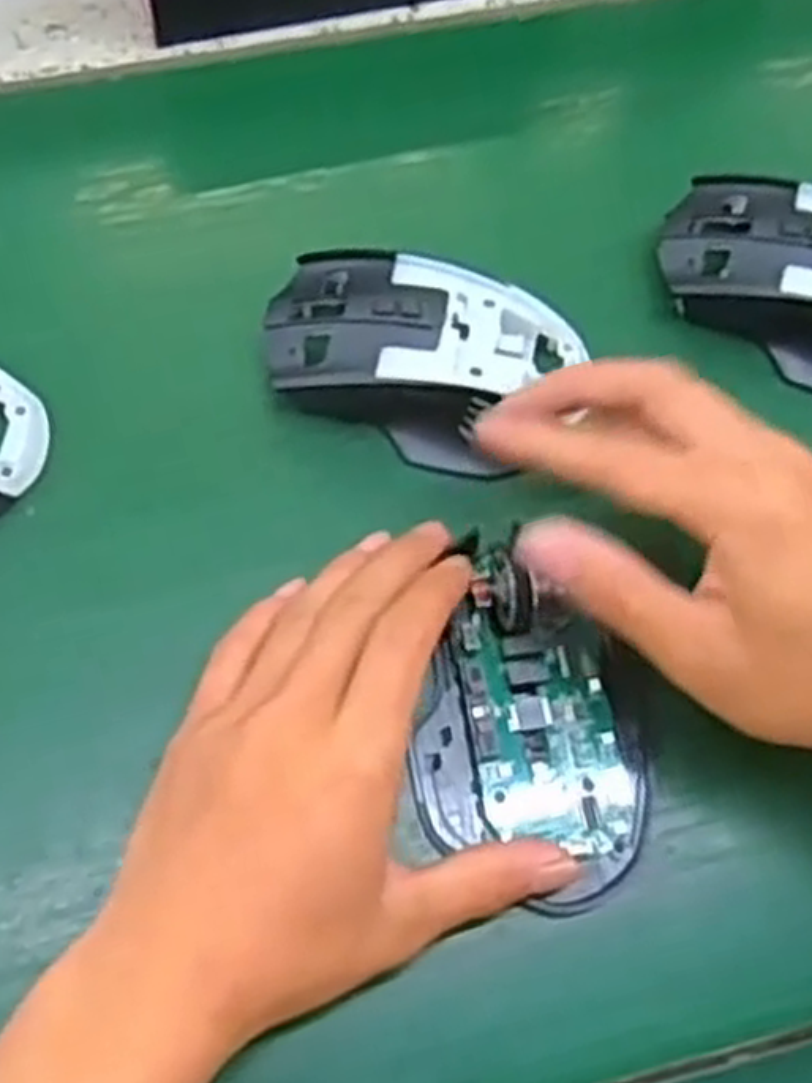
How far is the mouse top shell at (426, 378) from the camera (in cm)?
42.0
